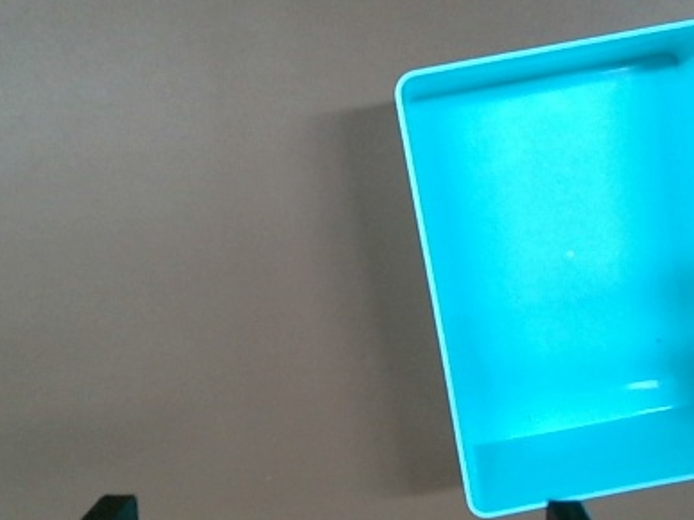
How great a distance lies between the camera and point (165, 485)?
2.011 feet

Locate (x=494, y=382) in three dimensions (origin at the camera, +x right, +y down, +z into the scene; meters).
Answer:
(0.126, 0.105, 0.584)

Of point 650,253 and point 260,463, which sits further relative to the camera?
point 260,463

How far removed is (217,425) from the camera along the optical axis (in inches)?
23.72

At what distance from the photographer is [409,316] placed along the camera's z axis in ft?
1.903

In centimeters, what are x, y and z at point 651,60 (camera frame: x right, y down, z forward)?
(24.3, -16.0, 53.7)

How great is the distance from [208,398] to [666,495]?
409 mm

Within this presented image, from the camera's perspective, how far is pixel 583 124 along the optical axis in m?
0.550

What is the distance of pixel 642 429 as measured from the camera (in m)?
0.556

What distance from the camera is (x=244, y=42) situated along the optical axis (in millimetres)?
555

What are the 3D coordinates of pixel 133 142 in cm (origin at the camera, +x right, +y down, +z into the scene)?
(-17.1, -9.5, 57.2)

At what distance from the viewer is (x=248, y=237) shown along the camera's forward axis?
57.8 centimetres

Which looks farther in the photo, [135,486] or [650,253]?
[135,486]

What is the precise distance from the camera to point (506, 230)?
565 millimetres

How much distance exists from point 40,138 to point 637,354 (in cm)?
52.4

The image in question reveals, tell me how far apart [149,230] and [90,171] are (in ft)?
0.218

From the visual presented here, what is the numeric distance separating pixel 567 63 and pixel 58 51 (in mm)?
398

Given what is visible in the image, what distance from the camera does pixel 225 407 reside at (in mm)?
600

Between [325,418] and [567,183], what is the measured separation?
0.930ft

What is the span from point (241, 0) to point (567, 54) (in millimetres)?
256
